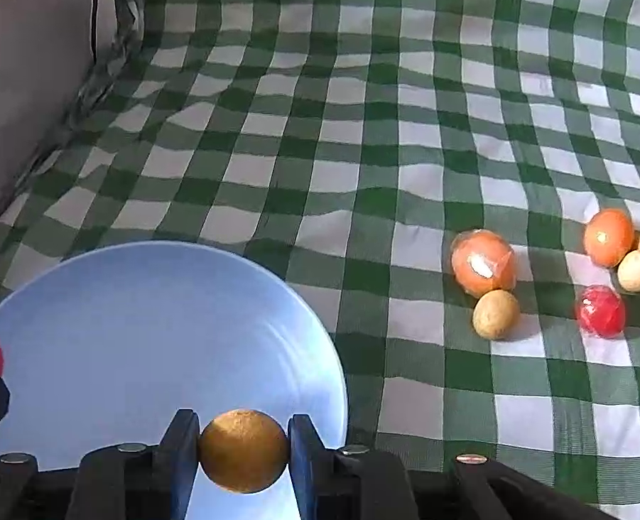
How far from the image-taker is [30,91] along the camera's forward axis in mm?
375

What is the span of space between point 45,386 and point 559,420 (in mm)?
275

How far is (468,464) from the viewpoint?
89 millimetres

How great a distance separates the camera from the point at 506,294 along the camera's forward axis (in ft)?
0.94

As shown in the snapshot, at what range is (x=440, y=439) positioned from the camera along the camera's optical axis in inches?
9.68

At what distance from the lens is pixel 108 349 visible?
0.26m

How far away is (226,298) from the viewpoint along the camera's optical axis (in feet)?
0.86

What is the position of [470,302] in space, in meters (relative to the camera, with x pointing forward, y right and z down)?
(0.301, 0.089, 0.024)

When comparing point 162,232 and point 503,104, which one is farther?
point 503,104

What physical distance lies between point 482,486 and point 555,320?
9.53 inches

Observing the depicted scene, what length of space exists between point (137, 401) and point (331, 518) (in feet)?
0.62

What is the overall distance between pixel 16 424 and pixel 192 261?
0.419 feet

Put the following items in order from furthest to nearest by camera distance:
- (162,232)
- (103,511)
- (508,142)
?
(508,142) → (162,232) → (103,511)

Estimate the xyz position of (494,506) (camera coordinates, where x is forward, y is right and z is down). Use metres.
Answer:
(0.073, 0.028, 0.037)

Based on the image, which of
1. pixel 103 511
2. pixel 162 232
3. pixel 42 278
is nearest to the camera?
pixel 103 511

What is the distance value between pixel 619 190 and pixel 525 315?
162mm

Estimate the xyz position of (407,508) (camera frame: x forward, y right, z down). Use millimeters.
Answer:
(74, 14, 38)

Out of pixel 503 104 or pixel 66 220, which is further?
pixel 503 104

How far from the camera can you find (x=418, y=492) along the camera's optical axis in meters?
0.09

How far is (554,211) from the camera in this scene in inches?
13.75

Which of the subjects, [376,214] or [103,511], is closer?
[103,511]

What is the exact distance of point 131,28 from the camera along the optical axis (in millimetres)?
475

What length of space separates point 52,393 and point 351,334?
16.5 centimetres
